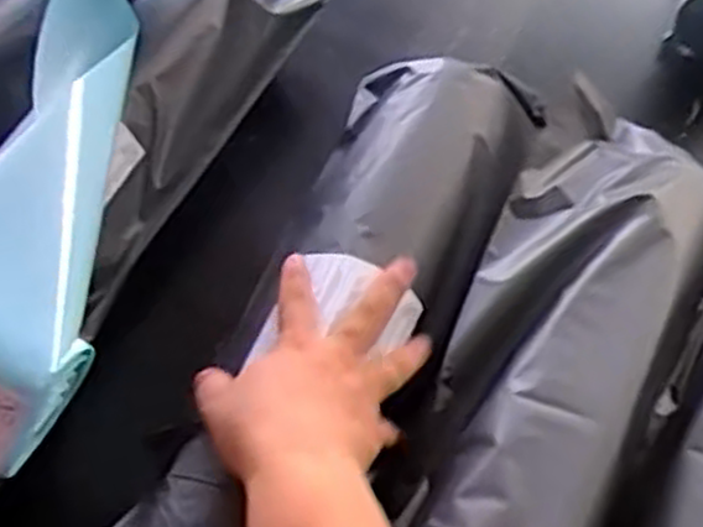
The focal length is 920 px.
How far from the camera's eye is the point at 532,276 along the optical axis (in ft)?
1.98

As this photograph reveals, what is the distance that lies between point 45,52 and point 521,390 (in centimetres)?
38.4

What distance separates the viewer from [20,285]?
44.4cm

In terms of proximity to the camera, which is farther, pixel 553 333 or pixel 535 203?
pixel 535 203

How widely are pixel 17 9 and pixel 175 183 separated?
0.610ft

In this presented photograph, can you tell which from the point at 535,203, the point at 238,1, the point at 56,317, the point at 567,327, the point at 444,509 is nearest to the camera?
the point at 56,317

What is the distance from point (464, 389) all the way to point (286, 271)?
13.0 cm

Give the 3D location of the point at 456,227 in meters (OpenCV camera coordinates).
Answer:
(0.071, -0.025, 0.634)

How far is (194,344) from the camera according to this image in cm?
67.3

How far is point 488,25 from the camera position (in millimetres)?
853

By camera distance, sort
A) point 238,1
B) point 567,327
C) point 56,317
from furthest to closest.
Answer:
1. point 238,1
2. point 567,327
3. point 56,317

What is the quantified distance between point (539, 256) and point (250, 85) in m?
0.25

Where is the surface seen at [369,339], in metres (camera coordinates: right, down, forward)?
(0.010, 0.044, 0.539)

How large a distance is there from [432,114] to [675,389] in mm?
243

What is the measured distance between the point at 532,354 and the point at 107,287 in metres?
0.28

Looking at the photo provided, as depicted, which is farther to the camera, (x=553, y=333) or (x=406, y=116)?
(x=406, y=116)

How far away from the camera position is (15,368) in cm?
42.8

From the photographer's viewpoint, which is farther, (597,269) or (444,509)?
(597,269)

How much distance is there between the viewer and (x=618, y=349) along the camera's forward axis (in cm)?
55.1

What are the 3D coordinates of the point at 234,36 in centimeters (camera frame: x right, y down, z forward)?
(-9.1, -17.6, 70.0)

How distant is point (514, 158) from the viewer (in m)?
0.68

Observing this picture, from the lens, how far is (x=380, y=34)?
31.61 inches

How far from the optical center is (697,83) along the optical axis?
2.726 ft
